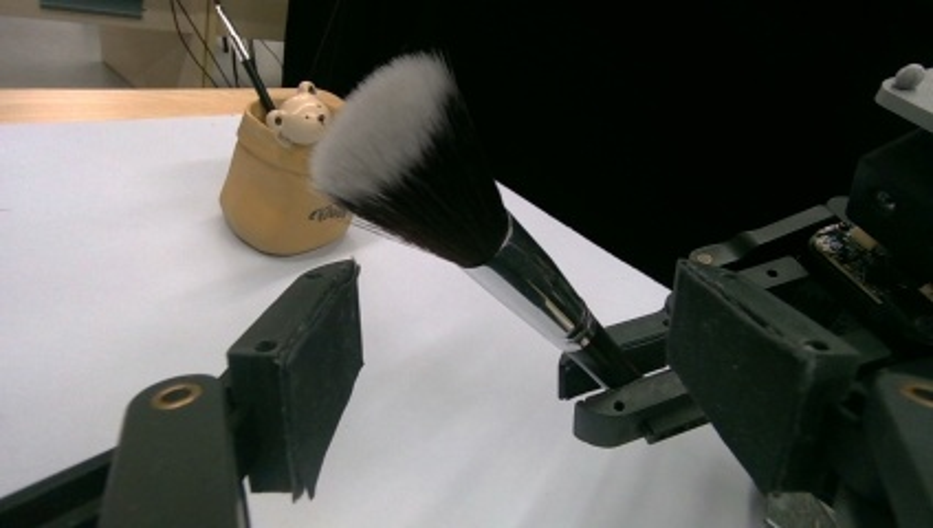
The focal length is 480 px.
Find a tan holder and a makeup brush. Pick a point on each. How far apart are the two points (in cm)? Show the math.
Tan holder: pixel (282, 216), depth ≈ 28.0 cm
Makeup brush: pixel (399, 170), depth ≈ 6.3 cm
Offset across the image ≈ 10.0 cm
Depth offset = 28.0 − 6.3 = 21.7 cm
Distance = √(offset across the image² + depth offset²) = √(10.0² + 21.7²) = 23.9 cm
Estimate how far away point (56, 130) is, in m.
0.320
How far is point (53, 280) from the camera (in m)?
0.228
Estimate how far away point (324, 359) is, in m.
0.085
